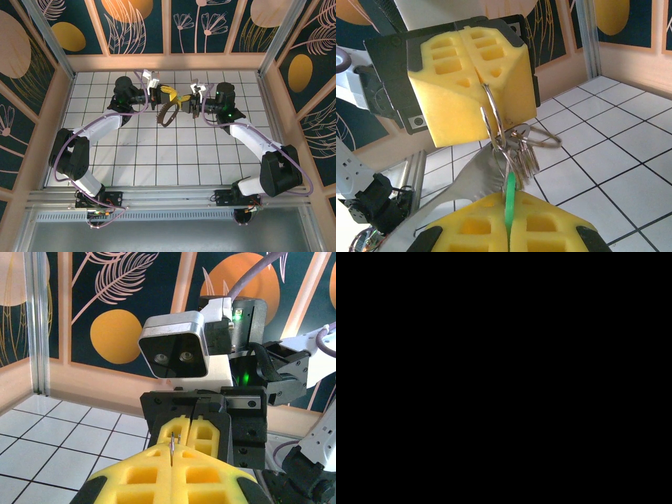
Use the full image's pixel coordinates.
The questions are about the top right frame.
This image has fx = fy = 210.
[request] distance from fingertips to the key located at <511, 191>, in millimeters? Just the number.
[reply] 21
